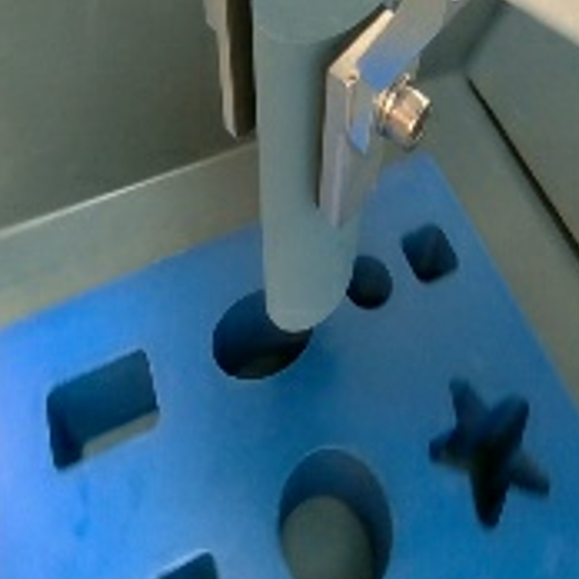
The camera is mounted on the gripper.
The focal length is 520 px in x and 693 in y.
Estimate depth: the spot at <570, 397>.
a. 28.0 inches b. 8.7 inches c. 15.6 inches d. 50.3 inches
b

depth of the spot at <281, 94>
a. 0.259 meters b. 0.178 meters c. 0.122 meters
c

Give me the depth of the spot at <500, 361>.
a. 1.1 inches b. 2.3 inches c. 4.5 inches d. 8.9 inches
d

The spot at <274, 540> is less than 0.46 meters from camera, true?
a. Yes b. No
a

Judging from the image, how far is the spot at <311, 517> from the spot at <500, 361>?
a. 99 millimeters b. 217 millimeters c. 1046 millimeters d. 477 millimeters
a

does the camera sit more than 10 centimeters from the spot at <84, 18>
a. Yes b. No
a

